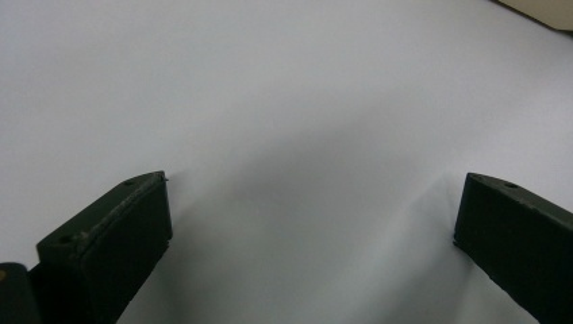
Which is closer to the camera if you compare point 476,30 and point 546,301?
Point 546,301 is closer to the camera.
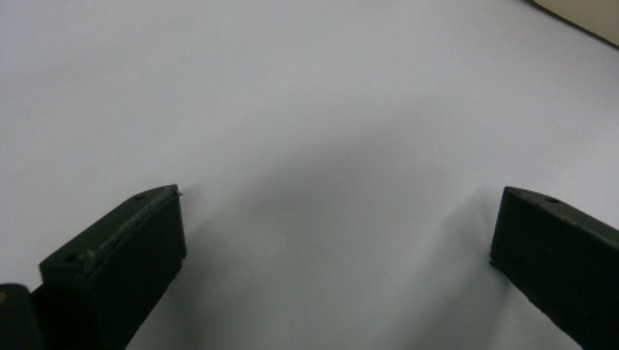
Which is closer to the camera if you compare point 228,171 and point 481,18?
Point 228,171 is closer to the camera.
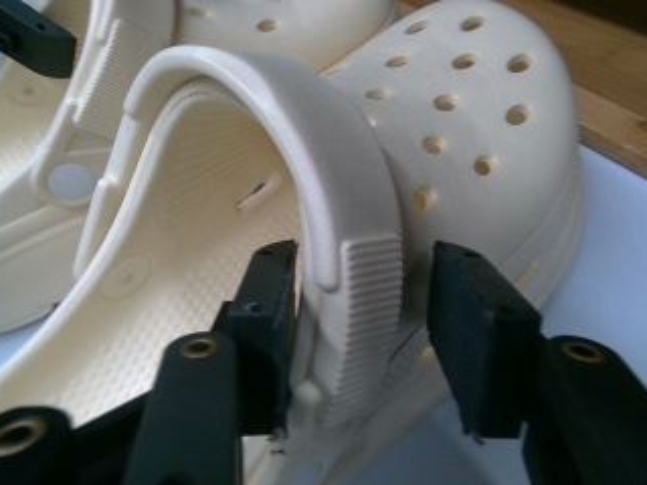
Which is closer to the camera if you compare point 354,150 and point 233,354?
Point 233,354 is closer to the camera.
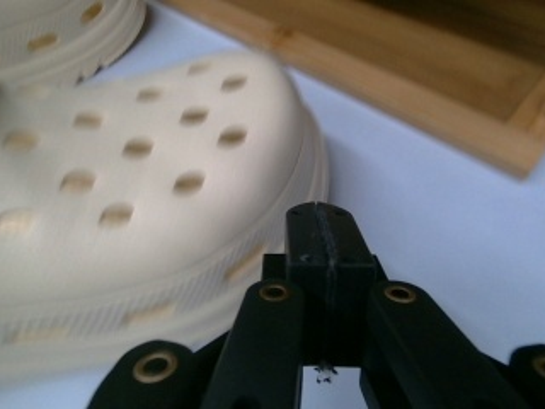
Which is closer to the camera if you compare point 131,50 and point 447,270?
Point 447,270 is closer to the camera.
